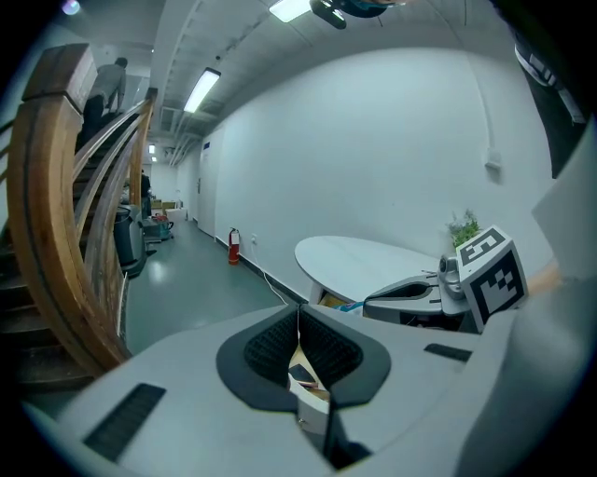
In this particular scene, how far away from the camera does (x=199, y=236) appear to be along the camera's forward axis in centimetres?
260.5

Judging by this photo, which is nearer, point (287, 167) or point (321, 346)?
point (321, 346)

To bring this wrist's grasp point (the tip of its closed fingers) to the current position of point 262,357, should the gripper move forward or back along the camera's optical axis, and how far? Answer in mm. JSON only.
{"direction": "back", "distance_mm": 50}

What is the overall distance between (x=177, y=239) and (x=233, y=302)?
2059 millimetres

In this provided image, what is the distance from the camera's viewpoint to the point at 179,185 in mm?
3916

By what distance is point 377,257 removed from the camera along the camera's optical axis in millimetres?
484

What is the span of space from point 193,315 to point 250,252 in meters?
0.93

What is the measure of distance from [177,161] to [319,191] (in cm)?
543.4

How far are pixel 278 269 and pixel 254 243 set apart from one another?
455 mm

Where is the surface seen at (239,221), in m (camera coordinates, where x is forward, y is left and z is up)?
(1.768, 0.756, 0.173)

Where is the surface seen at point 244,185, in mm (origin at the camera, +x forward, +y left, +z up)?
(1607, 633, 590)

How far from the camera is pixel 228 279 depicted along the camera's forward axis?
1457mm

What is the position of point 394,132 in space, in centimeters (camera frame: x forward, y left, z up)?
(61.9, -56.3, 59.3)

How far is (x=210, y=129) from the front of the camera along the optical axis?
2.37m

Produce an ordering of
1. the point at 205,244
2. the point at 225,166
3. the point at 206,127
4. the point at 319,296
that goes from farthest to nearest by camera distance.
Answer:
the point at 206,127
the point at 205,244
the point at 225,166
the point at 319,296

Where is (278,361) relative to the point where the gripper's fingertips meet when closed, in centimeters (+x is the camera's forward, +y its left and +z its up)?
(-3.9, 2.0, -2.7)

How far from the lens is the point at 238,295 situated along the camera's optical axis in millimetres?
1244

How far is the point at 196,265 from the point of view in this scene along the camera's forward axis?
158.9 centimetres

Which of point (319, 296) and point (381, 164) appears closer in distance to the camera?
point (319, 296)

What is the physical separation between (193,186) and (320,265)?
446.3cm

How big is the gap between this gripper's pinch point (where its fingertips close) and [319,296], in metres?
0.38

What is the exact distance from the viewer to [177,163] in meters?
3.68

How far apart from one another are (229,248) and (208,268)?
0.38m

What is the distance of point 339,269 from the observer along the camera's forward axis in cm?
35.8

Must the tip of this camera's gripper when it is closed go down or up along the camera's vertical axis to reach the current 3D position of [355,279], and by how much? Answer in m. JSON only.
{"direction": "down", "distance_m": 0.055}

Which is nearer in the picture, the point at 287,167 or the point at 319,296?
the point at 319,296

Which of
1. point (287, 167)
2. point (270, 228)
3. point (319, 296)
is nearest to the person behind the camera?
point (319, 296)
